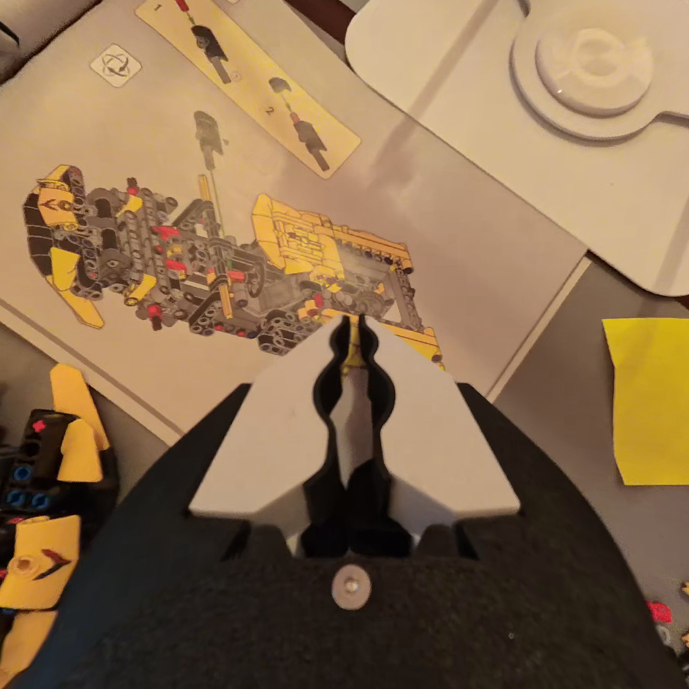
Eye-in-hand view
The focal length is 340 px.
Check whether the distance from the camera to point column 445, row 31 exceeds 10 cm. Yes
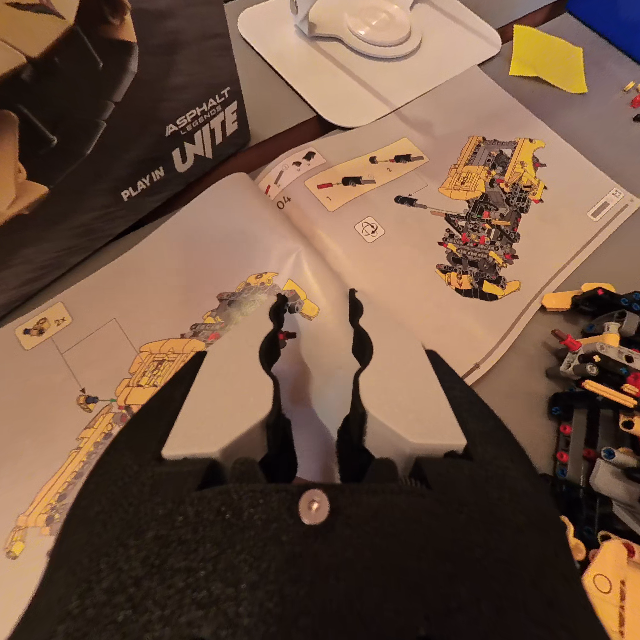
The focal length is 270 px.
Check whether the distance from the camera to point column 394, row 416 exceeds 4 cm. Yes
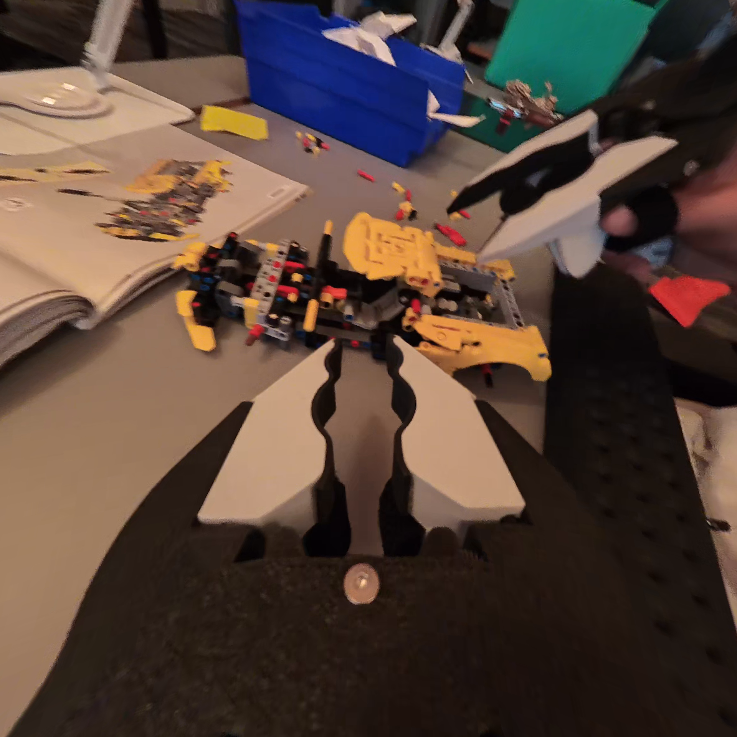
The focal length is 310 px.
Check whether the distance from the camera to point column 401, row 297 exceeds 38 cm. No
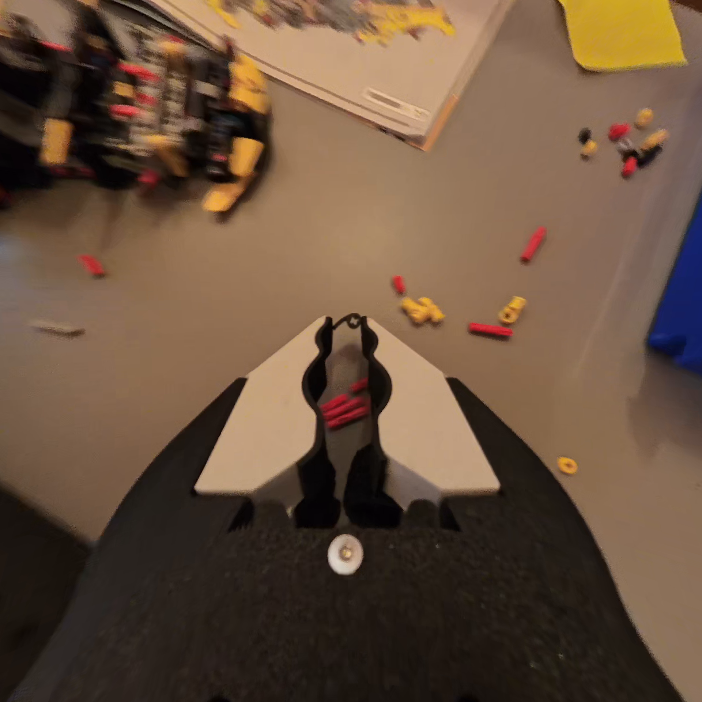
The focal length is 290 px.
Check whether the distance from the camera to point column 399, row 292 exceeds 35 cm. No
